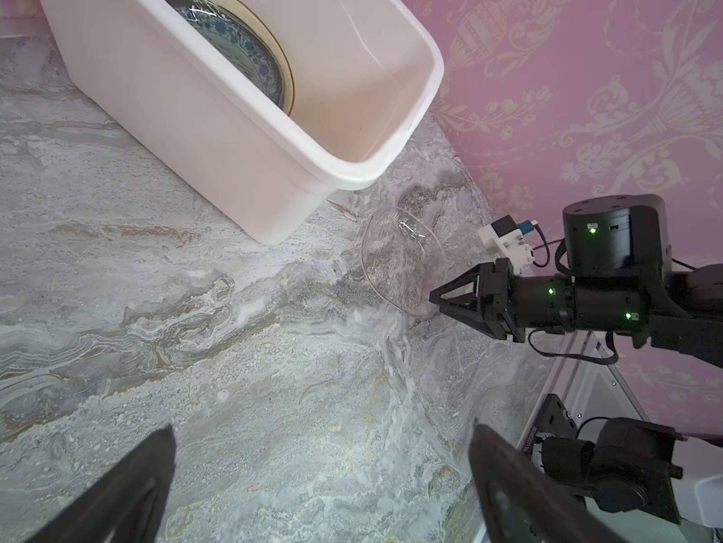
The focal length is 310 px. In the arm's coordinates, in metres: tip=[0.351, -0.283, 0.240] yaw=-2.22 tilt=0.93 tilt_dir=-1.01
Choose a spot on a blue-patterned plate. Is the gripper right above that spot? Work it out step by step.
Blue-patterned plate: at (227, 27)
Spot straight below the gripper: (212, 414)
Gap right in the image ≈ -0.040 m (as if seen from straight overhead; perspective puts the point's pixel right of the landing spot)
Gap up in the image ≈ 0.379 m
Image right, in the arm's axes = (cos(yaw), sin(yaw)) = (cos(-2.22), sin(-2.22)) = (-0.605, -0.797)
Image up, in the arm's axes = (-sin(yaw), cos(yaw)) = (0.797, -0.605)
Move = gap right * image right + gap up * image up = -0.040 * (-0.605, -0.797) + 0.379 * (0.797, -0.605) = (0.326, -0.197) m
New position = tip + move = (0.351, -0.283) + (0.326, -0.197) = (0.677, -0.480) m
Length of the move = sqrt(0.326^2 + (-0.197)^2) = 0.381 m
Lined up (within 0.02 m)? 0.381 >= 0.02, so no
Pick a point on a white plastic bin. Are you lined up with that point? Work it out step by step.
White plastic bin: at (267, 161)
Spot straight below the gripper: (212, 414)
Gap right in the image ≈ 0.000 m
Gap up in the image ≈ 0.168 m
Image right, in the arm's axes = (cos(yaw), sin(yaw)) = (cos(-2.22), sin(-2.22)) = (-0.605, -0.797)
Image up, in the arm's axes = (-sin(yaw), cos(yaw)) = (0.797, -0.605)
Move = gap right * image right + gap up * image up = 0.000 * (-0.605, -0.797) + 0.168 * (0.797, -0.605) = (0.134, -0.102) m
New position = tip + move = (0.351, -0.283) + (0.134, -0.102) = (0.485, -0.385) m
Length of the move = sqrt(0.134^2 + (-0.102)^2) = 0.168 m
Lined up (within 0.02 m)? 0.168 >= 0.02, so no
